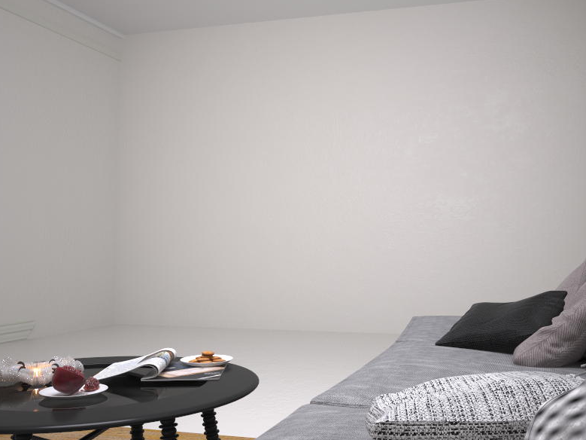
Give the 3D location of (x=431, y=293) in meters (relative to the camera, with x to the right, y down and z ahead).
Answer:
(1.33, 0.70, 6.32)

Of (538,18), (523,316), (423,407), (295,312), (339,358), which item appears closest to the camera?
(423,407)

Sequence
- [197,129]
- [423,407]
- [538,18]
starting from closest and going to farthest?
1. [423,407]
2. [538,18]
3. [197,129]

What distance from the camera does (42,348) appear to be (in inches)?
227

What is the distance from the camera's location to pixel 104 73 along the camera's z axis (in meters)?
7.39

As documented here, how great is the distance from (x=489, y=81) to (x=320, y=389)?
144 inches

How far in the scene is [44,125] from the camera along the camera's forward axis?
21.5ft

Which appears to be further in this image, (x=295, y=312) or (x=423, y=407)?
(x=295, y=312)

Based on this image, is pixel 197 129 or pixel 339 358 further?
pixel 197 129

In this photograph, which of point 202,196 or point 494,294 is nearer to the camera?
point 494,294

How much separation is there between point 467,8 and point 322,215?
2.47 metres

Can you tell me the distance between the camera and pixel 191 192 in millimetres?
7277

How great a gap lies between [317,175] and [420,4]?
196cm

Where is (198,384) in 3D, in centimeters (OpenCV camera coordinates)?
(-26, 46, 193)

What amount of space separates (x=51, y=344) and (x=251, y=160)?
2.59m

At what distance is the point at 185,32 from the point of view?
24.2 ft

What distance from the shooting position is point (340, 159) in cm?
670

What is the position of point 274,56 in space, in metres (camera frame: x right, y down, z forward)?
(-0.19, -1.71, 7.00)

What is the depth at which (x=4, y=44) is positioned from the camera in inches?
240

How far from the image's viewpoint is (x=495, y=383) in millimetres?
982

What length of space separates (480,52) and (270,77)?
7.12 ft

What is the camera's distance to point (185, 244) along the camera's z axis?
23.9ft

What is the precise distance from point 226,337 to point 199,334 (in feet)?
1.07
